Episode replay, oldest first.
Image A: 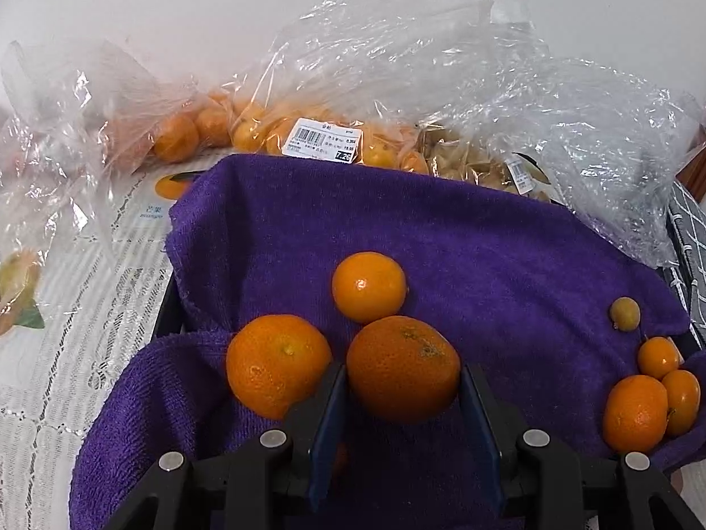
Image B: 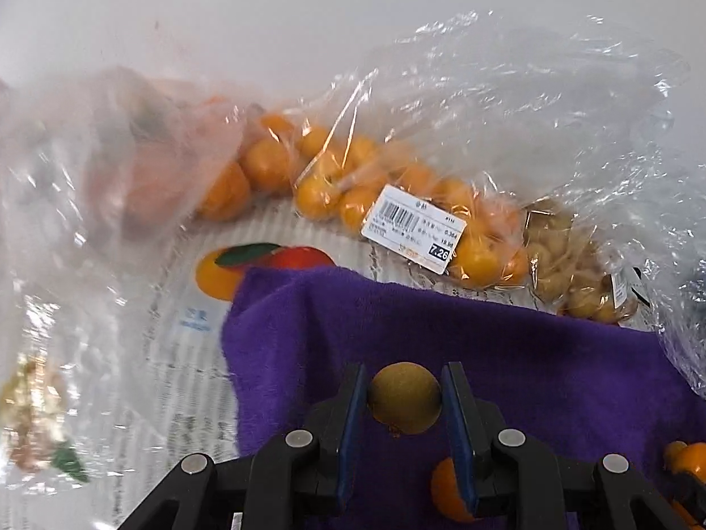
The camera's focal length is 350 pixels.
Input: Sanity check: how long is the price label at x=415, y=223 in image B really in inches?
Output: 2.3 in.
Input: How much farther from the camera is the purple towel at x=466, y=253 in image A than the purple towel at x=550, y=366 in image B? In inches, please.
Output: 1.2 in.
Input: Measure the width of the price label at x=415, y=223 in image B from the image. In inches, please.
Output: 1.5 in.
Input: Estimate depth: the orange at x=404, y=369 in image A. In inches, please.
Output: 4.1 in.
